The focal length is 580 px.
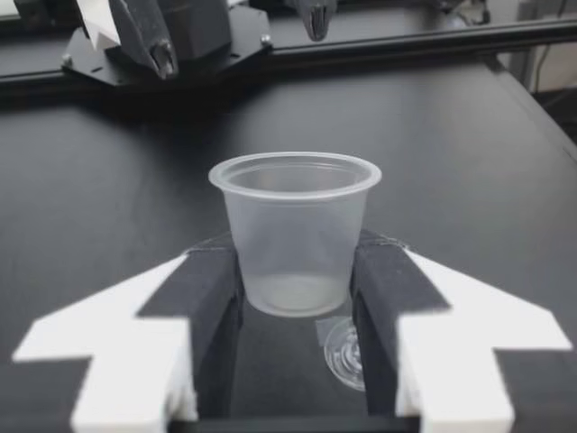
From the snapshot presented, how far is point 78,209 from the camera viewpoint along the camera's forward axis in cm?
40.2

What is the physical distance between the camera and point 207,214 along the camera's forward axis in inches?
15.36

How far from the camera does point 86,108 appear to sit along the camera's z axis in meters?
0.52

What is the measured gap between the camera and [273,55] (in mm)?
548

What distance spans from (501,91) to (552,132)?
0.07 metres

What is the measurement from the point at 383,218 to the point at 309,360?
118mm

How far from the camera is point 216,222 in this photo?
38.3 centimetres

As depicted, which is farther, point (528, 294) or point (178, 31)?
point (178, 31)

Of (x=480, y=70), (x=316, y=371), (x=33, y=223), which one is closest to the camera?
(x=316, y=371)

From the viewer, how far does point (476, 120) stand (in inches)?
18.11

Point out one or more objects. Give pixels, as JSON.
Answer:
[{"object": "cup", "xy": [295, 225]}]

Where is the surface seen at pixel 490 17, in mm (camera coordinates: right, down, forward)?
(211, -224, 656)

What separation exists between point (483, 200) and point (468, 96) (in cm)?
14.3

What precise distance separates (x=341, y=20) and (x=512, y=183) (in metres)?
0.32

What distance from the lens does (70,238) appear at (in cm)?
37.9

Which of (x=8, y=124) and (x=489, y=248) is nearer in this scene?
(x=489, y=248)

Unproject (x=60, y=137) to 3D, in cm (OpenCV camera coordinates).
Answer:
(-20.5, -6.3, 47.9)

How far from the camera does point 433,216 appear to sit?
1.225ft
